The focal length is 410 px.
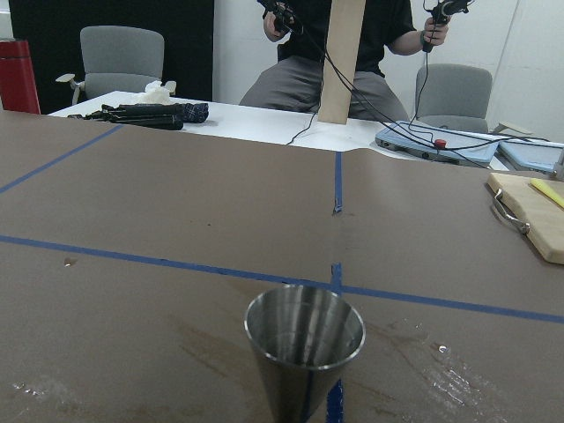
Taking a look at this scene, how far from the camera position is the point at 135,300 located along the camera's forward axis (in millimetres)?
339

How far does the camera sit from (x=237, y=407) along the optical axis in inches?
10.17

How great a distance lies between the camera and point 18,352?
0.927ft

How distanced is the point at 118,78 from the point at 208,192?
2.041 meters

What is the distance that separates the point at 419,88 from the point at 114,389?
2014 mm

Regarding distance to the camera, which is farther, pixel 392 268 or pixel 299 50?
pixel 299 50

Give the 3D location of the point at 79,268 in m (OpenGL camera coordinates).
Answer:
(-0.184, -0.049, -0.371)

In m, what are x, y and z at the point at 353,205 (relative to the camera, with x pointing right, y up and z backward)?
(0.093, 0.010, -0.535)

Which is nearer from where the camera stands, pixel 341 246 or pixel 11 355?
pixel 11 355

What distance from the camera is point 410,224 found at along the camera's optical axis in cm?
50.3

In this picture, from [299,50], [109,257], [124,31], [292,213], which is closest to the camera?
[109,257]

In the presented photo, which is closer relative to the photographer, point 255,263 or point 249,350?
point 249,350

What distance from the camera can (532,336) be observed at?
341 mm

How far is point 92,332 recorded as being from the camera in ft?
0.999

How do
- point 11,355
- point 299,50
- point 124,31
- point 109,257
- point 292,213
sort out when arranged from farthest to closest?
point 124,31 > point 299,50 > point 292,213 > point 109,257 > point 11,355

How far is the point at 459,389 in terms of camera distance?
286 mm

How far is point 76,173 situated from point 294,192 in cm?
29.8

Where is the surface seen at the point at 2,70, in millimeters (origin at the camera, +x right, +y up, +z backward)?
(-523, 268, -760)

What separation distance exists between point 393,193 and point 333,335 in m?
0.435

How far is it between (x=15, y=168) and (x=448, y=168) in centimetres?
66.0

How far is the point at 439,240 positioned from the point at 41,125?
0.683 m

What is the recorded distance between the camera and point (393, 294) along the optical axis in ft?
1.231

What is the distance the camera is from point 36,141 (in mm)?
650
